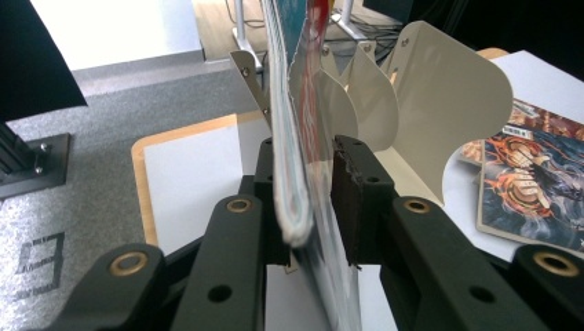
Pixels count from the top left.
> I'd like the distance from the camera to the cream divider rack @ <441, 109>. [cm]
32.9 cm
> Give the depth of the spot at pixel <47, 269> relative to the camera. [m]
0.935 m
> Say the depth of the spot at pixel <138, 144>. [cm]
43.1 cm
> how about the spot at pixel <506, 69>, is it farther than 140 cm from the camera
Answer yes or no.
No
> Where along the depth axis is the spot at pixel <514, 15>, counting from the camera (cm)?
137.3 cm
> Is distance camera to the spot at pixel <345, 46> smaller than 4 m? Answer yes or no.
Yes
